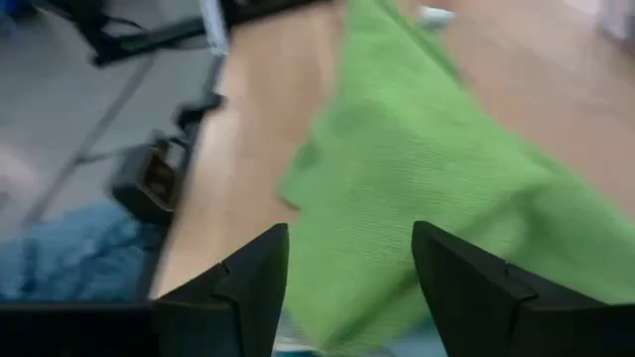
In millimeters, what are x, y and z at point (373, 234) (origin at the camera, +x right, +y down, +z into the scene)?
(28, 28, 167)

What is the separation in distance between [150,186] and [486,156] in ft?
0.746

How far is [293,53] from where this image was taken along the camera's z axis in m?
0.437

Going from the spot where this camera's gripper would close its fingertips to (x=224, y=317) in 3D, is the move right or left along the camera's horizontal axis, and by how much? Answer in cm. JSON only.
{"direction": "left", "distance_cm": 2.6}

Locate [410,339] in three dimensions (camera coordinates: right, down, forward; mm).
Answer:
(44, 77, 155)

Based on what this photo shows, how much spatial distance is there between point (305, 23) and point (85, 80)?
3.494 meters

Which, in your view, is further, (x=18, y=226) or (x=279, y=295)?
(x=18, y=226)

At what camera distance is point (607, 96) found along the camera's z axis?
0.242 meters

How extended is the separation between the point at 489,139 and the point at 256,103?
264mm

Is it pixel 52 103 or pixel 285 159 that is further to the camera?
pixel 52 103

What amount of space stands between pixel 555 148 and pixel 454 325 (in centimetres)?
20.1

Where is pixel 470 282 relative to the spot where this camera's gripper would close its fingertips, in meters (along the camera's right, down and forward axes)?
(0.024, 0.005, -0.037)

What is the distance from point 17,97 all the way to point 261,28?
401.3 cm

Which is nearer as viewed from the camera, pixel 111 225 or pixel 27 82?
pixel 111 225

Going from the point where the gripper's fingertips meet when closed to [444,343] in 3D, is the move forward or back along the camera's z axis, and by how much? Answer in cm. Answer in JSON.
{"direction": "back", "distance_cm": 2.4}

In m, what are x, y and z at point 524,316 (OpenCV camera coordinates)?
(0.036, 0.024, 0.056)

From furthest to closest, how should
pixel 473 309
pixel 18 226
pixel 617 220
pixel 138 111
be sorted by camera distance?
pixel 138 111, pixel 18 226, pixel 617 220, pixel 473 309

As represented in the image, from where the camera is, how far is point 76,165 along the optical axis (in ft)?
6.629

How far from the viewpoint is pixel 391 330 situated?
0.502 feet

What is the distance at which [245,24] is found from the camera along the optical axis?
1.869ft

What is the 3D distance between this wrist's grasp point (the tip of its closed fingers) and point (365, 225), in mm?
65

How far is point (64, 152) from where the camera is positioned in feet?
7.150

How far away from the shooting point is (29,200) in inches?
73.62

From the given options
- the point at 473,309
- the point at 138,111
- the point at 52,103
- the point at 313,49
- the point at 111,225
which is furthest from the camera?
the point at 52,103

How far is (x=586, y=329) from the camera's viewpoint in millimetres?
45

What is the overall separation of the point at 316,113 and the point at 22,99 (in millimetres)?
4109

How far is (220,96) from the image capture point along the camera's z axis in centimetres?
38.7
